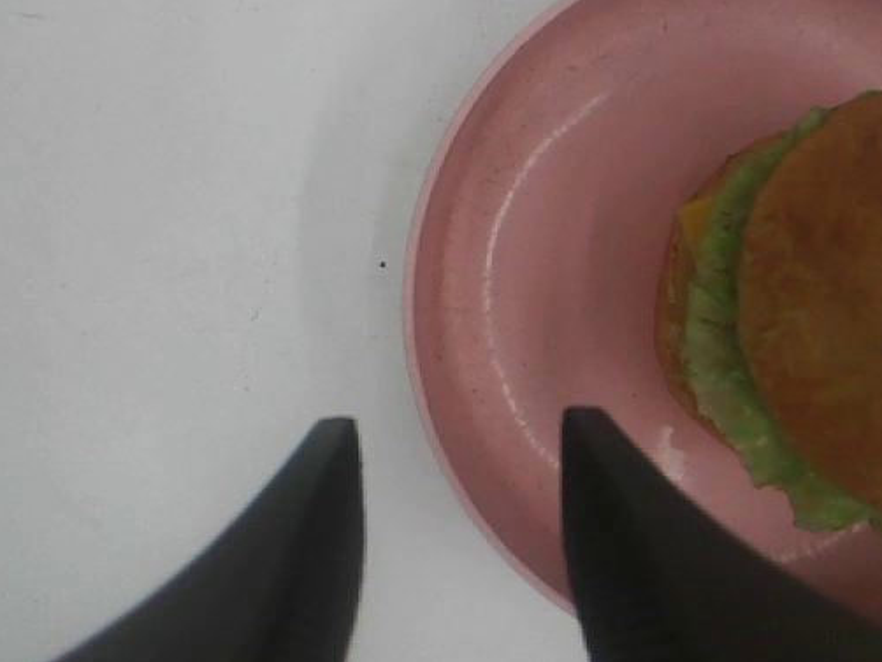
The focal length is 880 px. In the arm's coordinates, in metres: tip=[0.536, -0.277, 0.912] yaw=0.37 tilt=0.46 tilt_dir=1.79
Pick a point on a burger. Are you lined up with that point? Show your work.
Burger: pixel (877, 299)
Where the gripper would land: (398, 397)
Offset right in the image ≈ 0.096 m
Offset up in the image ≈ 0.027 m
Image right, in the arm's axes = (cos(yaw), sin(yaw)) = (cos(0.37), sin(0.37)) = (0.932, 0.362)
Image up, in the arm's axes = (-sin(yaw), cos(yaw)) = (-0.362, 0.932)
Move = offset right * image right + offset up * image up = 0.096 * (0.932, 0.362) + 0.027 * (-0.362, 0.932) = (0.080, 0.060) m
Goal = tip + move = (0.536, -0.277) + (0.080, 0.060) = (0.616, -0.217) m
Distance to move = sqrt(0.080^2 + 0.060^2) = 0.100 m
Lined up (within 0.02 m)? 0.100 >= 0.02, so no
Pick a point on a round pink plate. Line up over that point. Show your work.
Round pink plate: pixel (550, 208)
Where the gripper would land: (398, 397)
Offset right in the image ≈ 0.045 m
Offset up in the image ≈ 0.057 m
Image right, in the arm's axes = (cos(yaw), sin(yaw)) = (cos(0.37), sin(0.37)) = (0.932, 0.362)
Image up, in the arm's axes = (-sin(yaw), cos(yaw)) = (-0.362, 0.932)
Move = offset right * image right + offset up * image up = 0.045 * (0.932, 0.362) + 0.057 * (-0.362, 0.932) = (0.021, 0.069) m
Goal = tip + move = (0.536, -0.277) + (0.021, 0.069) = (0.557, -0.208) m
Distance to move = sqrt(0.021^2 + 0.069^2) = 0.072 m
Lined up before moving (within 0.02 m)? 0.072 >= 0.02, so no
